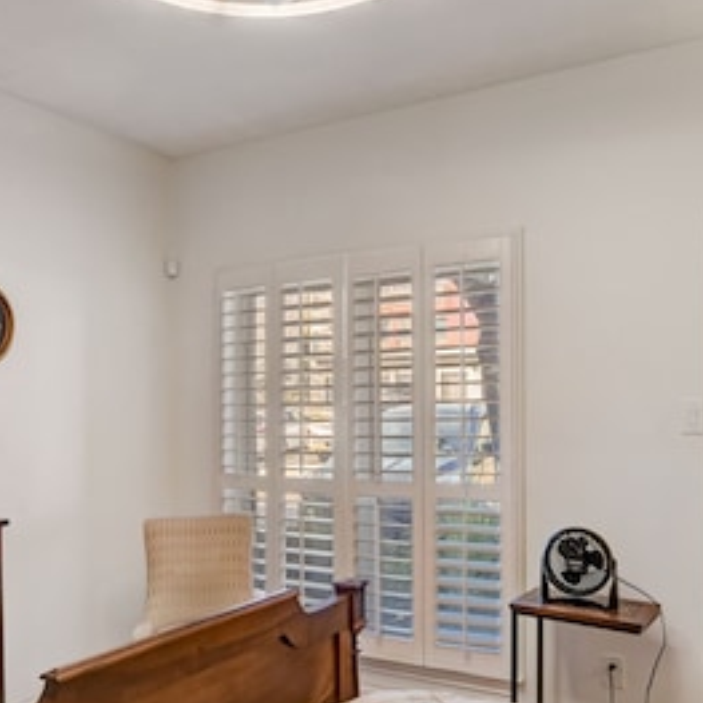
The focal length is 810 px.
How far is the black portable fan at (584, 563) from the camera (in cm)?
301.2
